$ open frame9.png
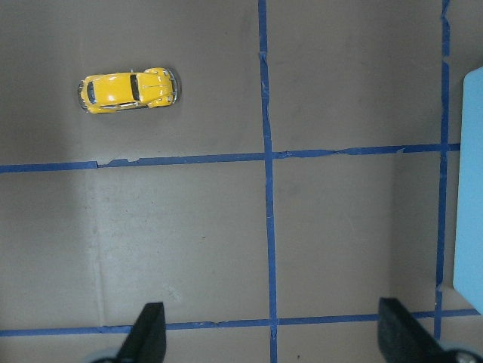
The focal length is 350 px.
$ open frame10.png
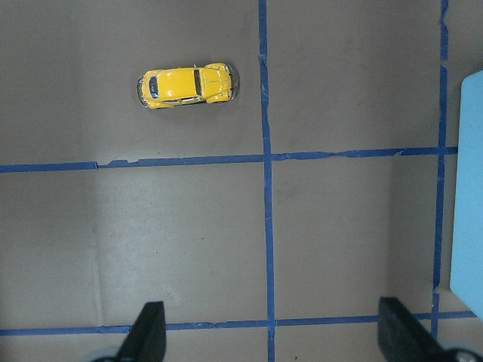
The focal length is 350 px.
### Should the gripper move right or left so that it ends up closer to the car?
left

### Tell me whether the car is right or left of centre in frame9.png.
left

